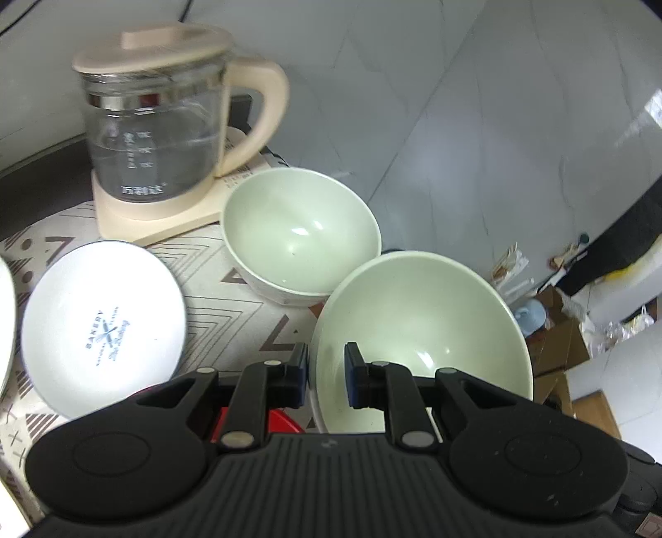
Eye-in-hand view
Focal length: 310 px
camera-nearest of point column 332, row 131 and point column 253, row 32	point column 253, row 32
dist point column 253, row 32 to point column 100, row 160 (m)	0.289
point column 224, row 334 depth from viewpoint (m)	0.271
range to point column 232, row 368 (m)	0.256
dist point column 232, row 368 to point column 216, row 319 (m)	0.050
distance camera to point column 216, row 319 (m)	0.276
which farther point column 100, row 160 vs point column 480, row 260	point column 480, row 260
